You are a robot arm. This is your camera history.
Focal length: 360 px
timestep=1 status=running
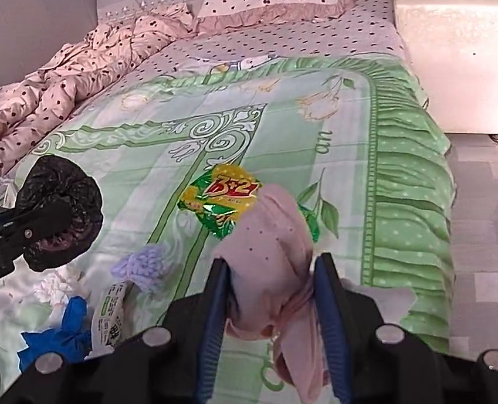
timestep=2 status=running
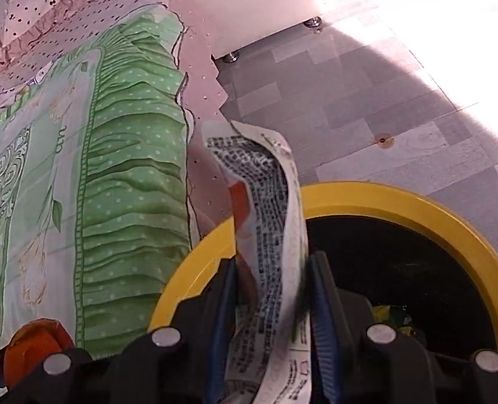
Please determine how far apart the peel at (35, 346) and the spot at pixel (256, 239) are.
5.2 in
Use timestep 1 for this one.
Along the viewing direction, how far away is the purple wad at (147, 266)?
16.9 in
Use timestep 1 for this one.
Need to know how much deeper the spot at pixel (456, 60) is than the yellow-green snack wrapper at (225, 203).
23.0 in
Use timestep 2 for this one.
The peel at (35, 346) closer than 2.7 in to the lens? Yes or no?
no
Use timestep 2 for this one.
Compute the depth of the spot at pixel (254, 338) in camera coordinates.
4.0 in
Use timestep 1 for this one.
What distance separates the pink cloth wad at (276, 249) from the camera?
4.9 in
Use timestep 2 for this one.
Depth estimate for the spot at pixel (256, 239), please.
4.6 in
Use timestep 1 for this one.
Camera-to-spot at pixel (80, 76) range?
52.0 in
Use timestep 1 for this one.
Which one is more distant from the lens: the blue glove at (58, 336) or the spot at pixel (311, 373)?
the blue glove at (58, 336)
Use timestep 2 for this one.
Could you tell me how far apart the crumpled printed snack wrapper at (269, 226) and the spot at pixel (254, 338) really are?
1.4 in
